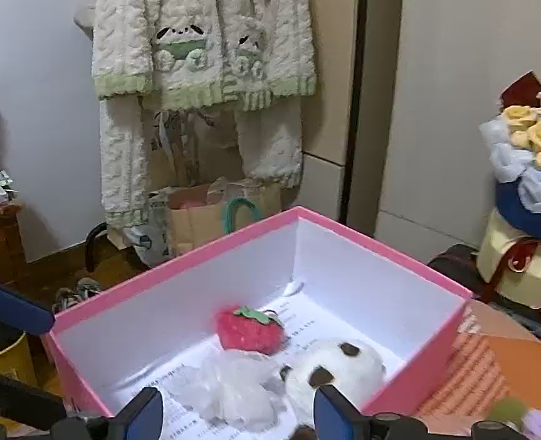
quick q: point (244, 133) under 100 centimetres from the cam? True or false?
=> false
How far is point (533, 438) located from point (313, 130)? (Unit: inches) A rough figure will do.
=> roughly 45 inches
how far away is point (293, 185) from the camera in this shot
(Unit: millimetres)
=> 1412 millimetres.
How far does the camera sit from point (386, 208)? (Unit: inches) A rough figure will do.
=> Around 45 inches.
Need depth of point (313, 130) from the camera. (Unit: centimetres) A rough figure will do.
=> About 134 centimetres from the camera.
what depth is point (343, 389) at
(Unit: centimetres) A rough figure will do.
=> About 34 centimetres from the camera.
